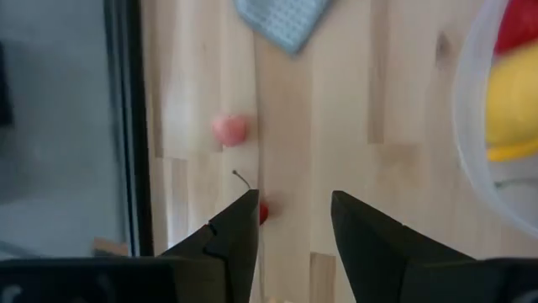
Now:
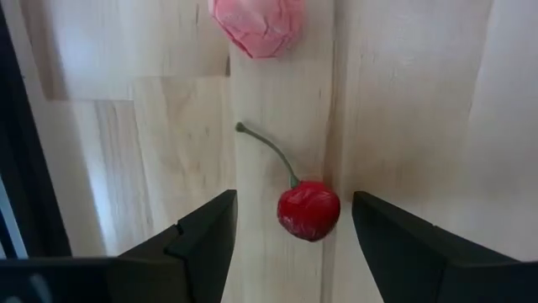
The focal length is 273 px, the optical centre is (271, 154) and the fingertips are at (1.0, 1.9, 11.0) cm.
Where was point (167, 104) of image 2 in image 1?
[199, 164]
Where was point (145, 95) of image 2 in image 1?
[191, 159]
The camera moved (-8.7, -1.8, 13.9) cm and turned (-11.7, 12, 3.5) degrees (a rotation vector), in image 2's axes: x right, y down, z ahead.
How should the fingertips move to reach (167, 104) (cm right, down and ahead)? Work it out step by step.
Same point in image 1: (199, 164)
Lens distortion: small
Without the rotation = (199, 164) rotated by (11.7, -12, -3.5) degrees = (131, 113)
Shift in x = 131 - 167 = -36 px
Pixels from centre = 131 - 271 = -140 px
Depth = (focal length * move right - pixels from centre * move ahead) / shift = (273 * (-8.7) - (-140) * 13.9) / (-36) = (-2375.1 - (-1946)) / (-36) = -429.1 / (-36) = 11.9 cm
Right of the camera = (x - centre x) * depth / focal length = (167 - 271) * 11.9 / 273 = -4.5 cm
Down from the camera = (y - centre y) * depth / focal length = (104 - 154) * 11.9 / 273 = -2.2 cm
From the fingertips = (right, down, depth) - fingertips = (-4.5, -2.2, 11.9) - (1.0, 1.9, 11.0) = (-5.5, -4.1, 0.9) cm
Between the fingers? no
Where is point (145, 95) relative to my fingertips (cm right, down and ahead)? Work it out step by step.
Same point in image 1: (191, 159)
Lens distortion: small
Without the rotation = (191, 159) rotated by (11.7, -12, -3.5) degrees = (120, 108)
Shift in x = 120 - 145 = -25 px
Pixels from centre = 120 - 271 = -151 px
Depth = (focal length * move right - pixels from centre * move ahead) / shift = (273 * (-8.7) - (-151) * 13.9) / (-25) = (-2375.1 - (-2098.9)) / (-25) = -276.2 / (-25) = 11.0 cm
Right of the camera = (x - centre x) * depth / focal length = (145 - 271) * 11.0 / 273 = -5.1 cm
Down from the camera = (y - centre y) * depth / focal length = (95 - 154) * 11.0 / 273 = -2.4 cm
From the fingertips = (right, down, depth) - fingertips = (-5.1, -2.4, 11.0) - (1.0, 1.9, 11.0) = (-6.1, -4.3, 0.0) cm
Between the fingers? no
